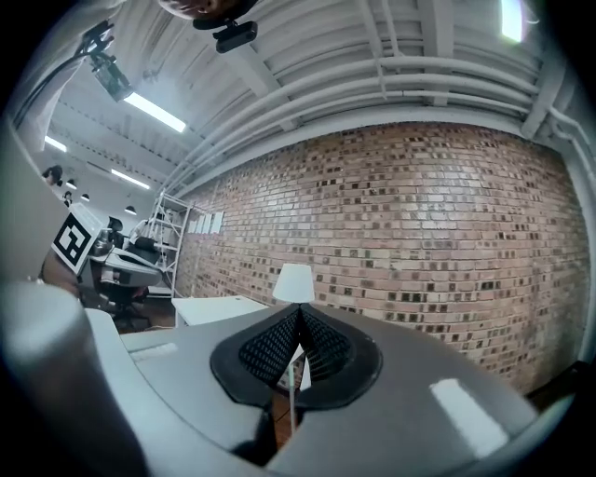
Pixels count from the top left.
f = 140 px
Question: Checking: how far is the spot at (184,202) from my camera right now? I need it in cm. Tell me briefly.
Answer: I'd say 227.9cm.

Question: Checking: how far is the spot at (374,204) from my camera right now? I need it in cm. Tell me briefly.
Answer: I'd say 86.3cm.

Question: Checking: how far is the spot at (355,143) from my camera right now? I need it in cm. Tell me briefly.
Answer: I'd say 104.8cm.

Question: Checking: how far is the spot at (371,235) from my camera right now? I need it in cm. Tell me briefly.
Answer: I'd say 83.0cm.

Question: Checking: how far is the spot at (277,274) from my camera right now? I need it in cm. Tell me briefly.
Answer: I'd say 107.7cm.

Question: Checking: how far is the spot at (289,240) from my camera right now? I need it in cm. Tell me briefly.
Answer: I'd say 110.7cm.

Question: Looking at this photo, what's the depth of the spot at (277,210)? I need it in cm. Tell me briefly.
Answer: Estimated at 124.3cm.

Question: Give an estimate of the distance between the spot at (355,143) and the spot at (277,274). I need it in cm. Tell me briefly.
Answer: They're about 129.3cm apart.

